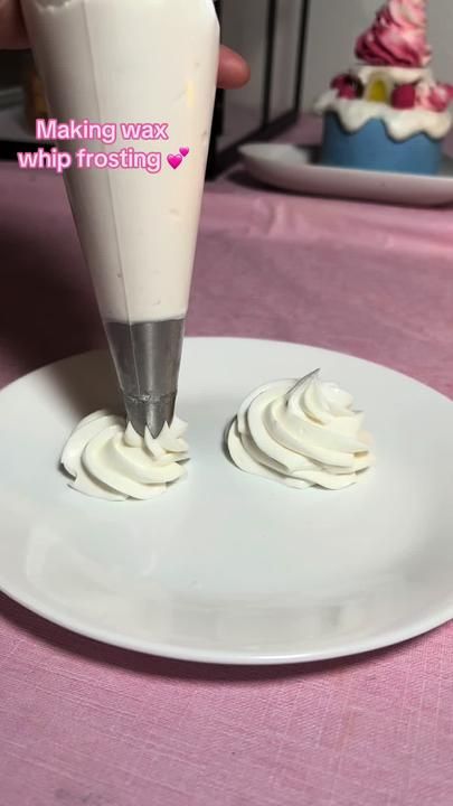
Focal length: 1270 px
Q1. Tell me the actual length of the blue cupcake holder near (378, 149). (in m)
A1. approx. 0.073 metres

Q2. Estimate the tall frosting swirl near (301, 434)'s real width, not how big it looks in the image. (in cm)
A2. approx. 5.5 centimetres

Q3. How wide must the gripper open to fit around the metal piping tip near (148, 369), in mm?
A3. approx. 24 millimetres

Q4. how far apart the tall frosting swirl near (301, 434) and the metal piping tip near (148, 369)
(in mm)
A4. approx. 67 millimetres

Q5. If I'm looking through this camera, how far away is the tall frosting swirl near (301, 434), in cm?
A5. approx. 50.4 centimetres

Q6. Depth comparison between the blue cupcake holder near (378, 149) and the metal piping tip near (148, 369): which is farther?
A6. the blue cupcake holder

